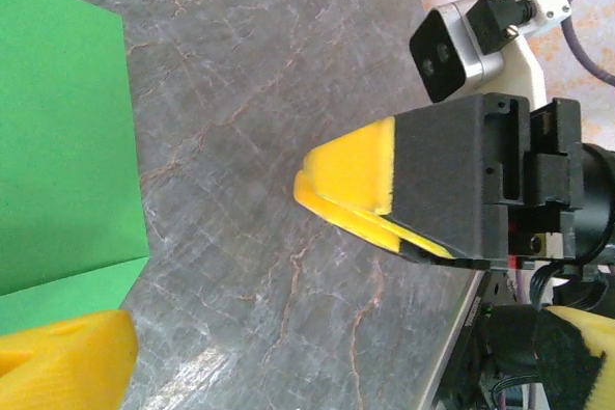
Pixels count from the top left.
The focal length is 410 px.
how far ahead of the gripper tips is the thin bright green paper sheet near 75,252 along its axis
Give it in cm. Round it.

5

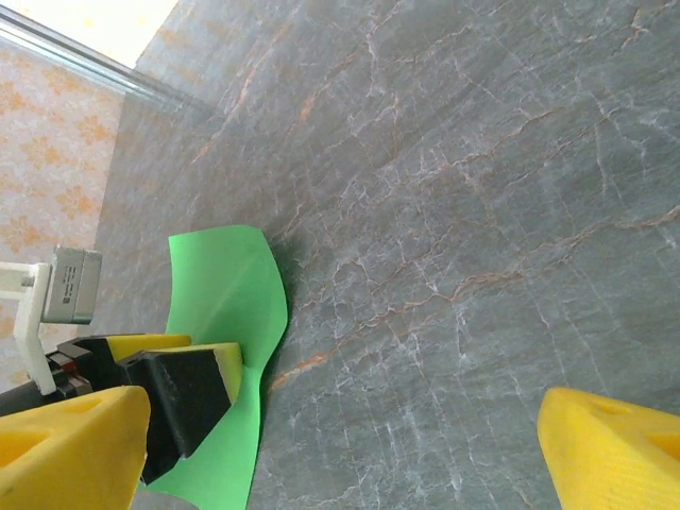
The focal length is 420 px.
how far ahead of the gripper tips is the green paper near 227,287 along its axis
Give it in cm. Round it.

20

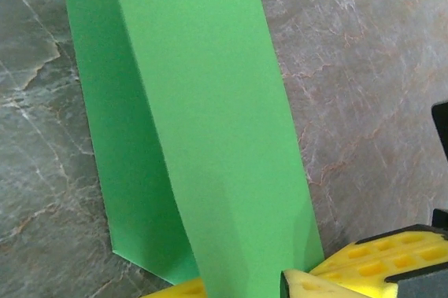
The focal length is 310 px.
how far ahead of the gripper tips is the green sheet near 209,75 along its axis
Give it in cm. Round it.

4

